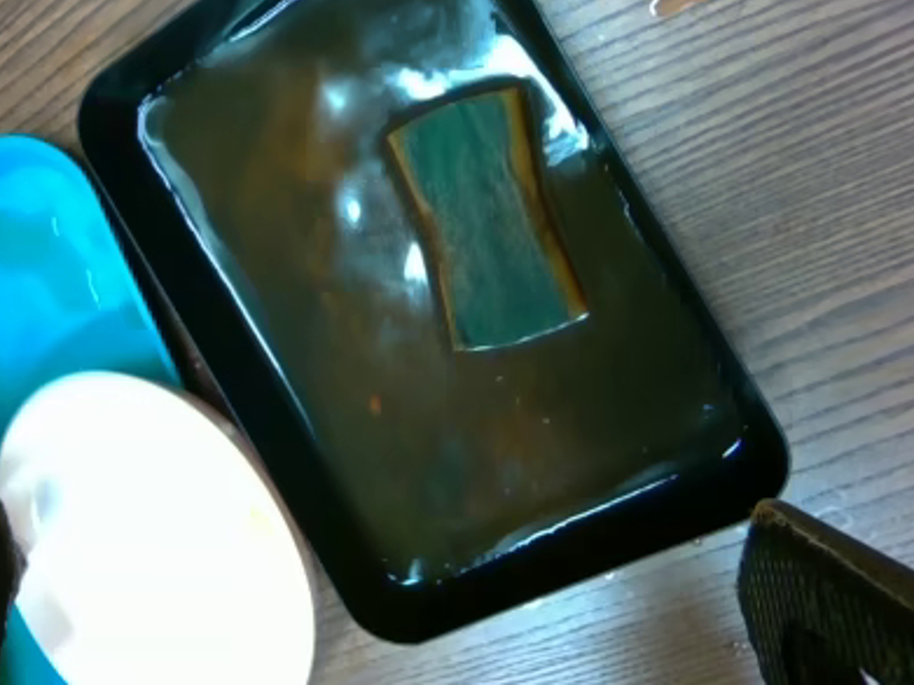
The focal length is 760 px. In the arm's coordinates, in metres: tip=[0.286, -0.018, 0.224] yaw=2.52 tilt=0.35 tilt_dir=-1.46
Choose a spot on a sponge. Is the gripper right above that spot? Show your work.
Sponge: pixel (487, 213)
Where the gripper would land: (510, 254)
Gap right in the image ≈ -0.011 m
Gap up in the image ≈ 0.017 m
Image right, in the arm's axes = (cos(yaw), sin(yaw)) = (cos(2.52), sin(2.52)) = (-0.813, 0.582)
Image up, in the arm's axes = (-sin(yaw), cos(yaw)) = (-0.582, -0.813)
Move = gap right × image right + gap up × image up = -0.011 × (-0.813, 0.582) + 0.017 × (-0.582, -0.813) = (-0.001, -0.020) m
Goal = tip + move = (0.286, -0.018) + (-0.001, -0.020) = (0.285, -0.038) m
Distance to move = √((-0.001)² + (-0.020)²) = 0.02002 m
Lined up (within 0.02 m)? 0.02002 ≥ 0.02, so no
